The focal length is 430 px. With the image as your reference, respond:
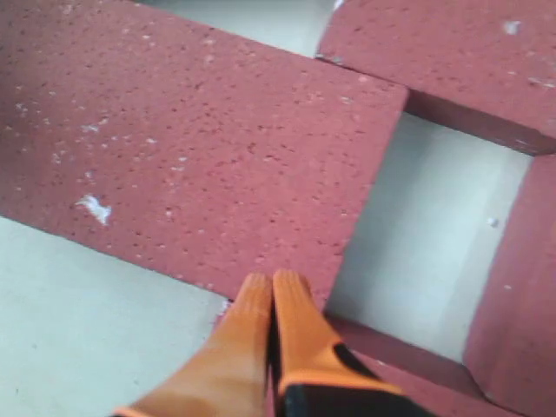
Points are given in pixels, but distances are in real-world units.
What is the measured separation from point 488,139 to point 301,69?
113 mm

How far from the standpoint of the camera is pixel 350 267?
0.25 meters

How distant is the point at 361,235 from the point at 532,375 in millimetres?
101

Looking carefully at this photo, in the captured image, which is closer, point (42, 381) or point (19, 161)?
point (19, 161)

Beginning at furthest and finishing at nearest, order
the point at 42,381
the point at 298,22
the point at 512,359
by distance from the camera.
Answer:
the point at 42,381 → the point at 298,22 → the point at 512,359

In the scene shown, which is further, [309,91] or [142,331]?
[142,331]

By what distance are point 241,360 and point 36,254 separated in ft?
0.78

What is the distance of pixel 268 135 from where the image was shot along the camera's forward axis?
0.661 ft

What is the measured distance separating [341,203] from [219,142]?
6.5 centimetres

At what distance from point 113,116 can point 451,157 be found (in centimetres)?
17.9

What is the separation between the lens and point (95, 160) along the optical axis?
20.9 centimetres

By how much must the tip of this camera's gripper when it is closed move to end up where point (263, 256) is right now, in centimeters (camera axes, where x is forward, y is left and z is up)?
(8.3, 0.6, 0.1)

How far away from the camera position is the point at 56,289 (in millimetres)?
264

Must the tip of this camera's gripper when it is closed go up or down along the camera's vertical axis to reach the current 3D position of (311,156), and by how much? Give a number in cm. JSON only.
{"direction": "up", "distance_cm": 4.8}

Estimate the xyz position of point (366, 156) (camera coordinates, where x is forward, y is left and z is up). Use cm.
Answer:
(19.7, -4.1, 1.6)

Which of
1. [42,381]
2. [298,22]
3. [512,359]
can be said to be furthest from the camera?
[42,381]

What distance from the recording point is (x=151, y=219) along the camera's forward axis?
0.21 metres

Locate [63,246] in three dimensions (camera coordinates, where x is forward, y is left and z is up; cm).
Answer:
(26.3, 13.0, -3.4)

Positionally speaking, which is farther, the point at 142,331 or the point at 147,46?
the point at 142,331

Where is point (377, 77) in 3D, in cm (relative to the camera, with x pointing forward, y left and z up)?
(19.7, -4.6, 5.2)

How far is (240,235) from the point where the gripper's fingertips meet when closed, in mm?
86

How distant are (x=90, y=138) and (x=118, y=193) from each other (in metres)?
0.03

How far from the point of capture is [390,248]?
24.3 cm

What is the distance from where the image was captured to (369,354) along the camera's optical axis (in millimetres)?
201

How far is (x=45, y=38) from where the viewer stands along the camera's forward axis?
210 millimetres

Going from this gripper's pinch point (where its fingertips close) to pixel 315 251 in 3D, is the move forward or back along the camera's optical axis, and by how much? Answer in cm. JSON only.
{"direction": "forward", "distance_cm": 8.1}

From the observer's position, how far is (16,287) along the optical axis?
0.27m
